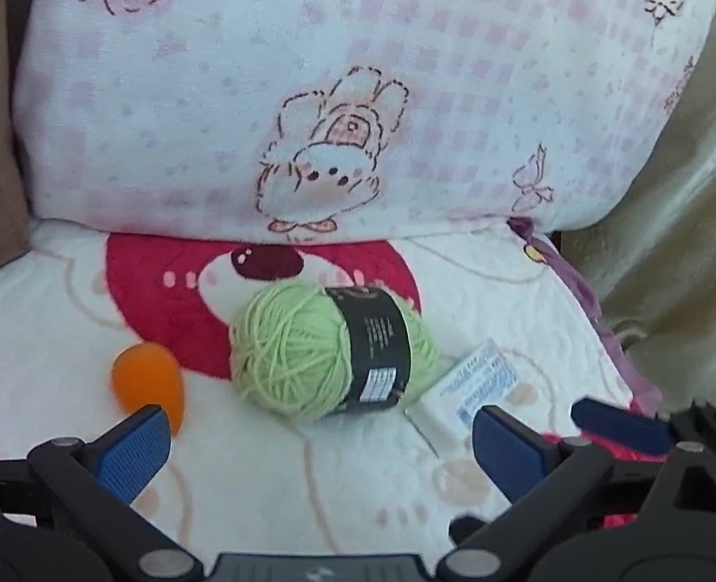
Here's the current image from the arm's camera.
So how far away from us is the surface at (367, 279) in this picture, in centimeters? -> 39.2 cm, roughly.
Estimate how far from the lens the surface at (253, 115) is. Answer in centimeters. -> About 29.2 cm.
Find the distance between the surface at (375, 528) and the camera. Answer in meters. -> It's roughly 0.285 m from the lens.
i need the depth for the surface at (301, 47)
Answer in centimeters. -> The camera is 27.2 cm from the surface at (301, 47).
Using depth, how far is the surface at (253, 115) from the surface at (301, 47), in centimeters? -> 5.0 cm or so.
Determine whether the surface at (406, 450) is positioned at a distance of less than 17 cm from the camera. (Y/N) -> N
